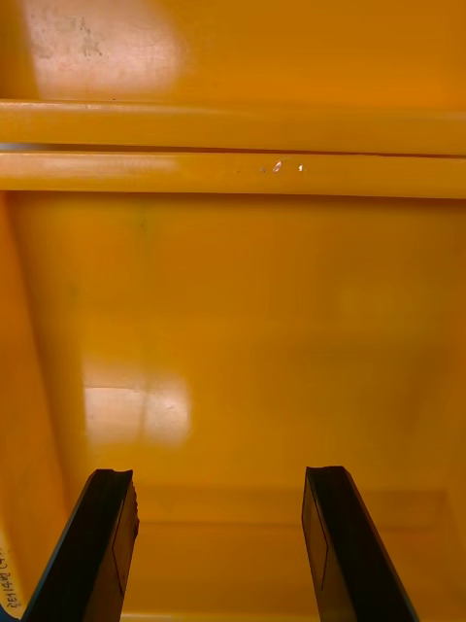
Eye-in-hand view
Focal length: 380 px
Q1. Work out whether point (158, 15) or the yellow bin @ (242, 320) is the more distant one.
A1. My answer is the yellow bin @ (242, 320).

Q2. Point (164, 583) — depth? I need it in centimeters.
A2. About 27 centimeters.

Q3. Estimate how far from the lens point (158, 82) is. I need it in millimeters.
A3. Around 192 millimeters.

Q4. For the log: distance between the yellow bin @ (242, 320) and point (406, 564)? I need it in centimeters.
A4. roughly 24 centimeters

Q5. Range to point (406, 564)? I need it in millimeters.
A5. Around 294 millimeters.

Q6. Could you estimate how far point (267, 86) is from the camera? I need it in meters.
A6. 0.19 meters from the camera.

